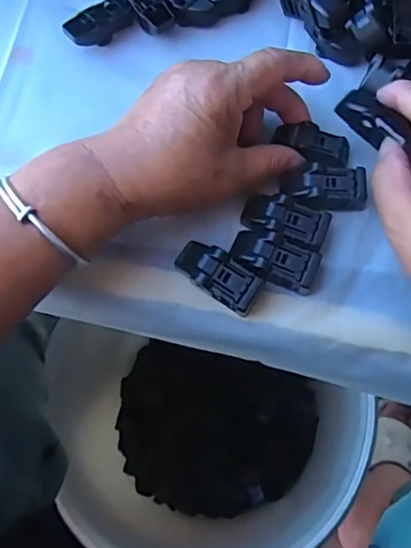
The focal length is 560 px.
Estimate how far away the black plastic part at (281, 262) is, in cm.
30.9
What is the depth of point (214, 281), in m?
0.30
